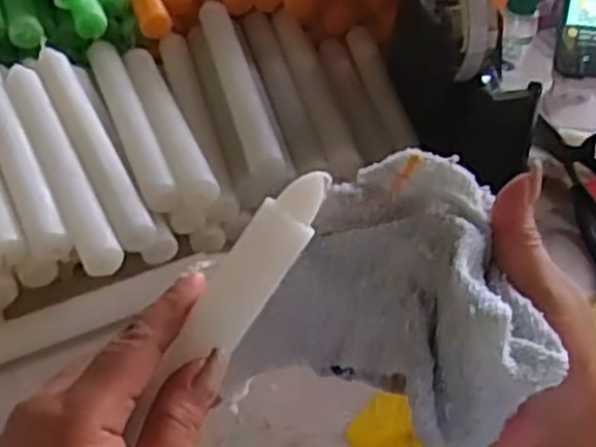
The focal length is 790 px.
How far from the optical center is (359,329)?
339 millimetres

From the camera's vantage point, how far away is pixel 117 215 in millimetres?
479

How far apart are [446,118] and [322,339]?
0.264 meters

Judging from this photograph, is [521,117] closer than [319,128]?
Yes

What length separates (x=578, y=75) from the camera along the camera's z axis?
57.7cm

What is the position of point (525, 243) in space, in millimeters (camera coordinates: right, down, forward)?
(97, 8, 328)

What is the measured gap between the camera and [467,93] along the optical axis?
55.0 cm

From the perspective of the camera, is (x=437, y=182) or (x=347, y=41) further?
(x=347, y=41)

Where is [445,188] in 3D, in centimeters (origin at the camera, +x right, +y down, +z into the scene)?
(6.4, -1.5, 33.9)

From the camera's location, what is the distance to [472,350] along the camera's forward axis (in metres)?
0.298

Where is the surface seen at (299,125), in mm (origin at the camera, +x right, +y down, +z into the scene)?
(2, -70, 574)

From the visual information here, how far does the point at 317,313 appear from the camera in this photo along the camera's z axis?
0.357 m

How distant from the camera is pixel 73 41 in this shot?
649mm

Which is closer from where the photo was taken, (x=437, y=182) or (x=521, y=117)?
(x=437, y=182)

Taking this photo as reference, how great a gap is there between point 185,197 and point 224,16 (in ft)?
0.648

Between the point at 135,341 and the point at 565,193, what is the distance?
375 millimetres

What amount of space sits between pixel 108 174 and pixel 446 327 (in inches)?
10.29

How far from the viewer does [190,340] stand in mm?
302

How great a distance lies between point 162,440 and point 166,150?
0.274 m

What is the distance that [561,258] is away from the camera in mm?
533

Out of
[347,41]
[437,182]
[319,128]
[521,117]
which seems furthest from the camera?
[347,41]

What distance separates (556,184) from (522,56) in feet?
0.326

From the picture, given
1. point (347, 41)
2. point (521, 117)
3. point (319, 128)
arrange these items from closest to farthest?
1. point (521, 117)
2. point (319, 128)
3. point (347, 41)
